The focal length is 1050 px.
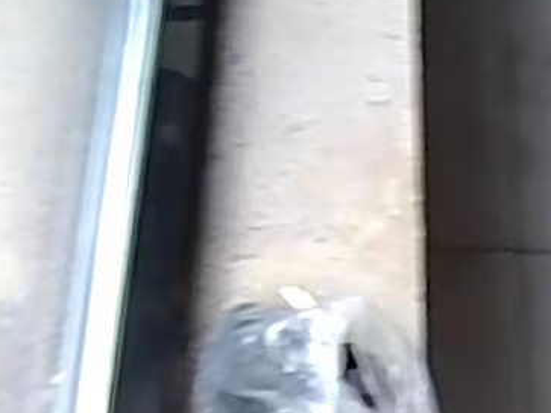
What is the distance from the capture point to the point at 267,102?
97.6 centimetres

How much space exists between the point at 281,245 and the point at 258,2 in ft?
0.86

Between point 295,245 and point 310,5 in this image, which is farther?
point 310,5

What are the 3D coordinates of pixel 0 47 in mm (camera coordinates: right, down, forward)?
(-271, -157, 1045)

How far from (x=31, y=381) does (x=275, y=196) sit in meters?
0.26

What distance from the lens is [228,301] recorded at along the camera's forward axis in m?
0.88

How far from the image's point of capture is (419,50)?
100.4cm

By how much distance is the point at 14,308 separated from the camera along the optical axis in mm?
885

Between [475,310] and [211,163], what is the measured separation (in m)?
0.79

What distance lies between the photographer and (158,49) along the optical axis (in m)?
0.94

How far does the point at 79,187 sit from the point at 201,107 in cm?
13.2

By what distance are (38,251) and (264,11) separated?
0.32m

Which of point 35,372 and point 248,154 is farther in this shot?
point 248,154

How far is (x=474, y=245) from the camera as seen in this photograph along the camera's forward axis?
154.7 centimetres

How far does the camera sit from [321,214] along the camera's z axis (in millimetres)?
922

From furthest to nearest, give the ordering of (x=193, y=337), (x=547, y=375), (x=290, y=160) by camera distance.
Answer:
(x=547, y=375), (x=290, y=160), (x=193, y=337)

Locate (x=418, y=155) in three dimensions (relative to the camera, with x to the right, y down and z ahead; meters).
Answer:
(0.130, -0.046, 0.948)

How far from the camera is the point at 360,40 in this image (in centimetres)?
100.9

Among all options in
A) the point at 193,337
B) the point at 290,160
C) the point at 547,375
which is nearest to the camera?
the point at 193,337

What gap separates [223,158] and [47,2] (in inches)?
10.38

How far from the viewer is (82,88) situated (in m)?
0.95

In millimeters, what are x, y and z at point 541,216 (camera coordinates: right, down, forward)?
(406, 15, 1587)
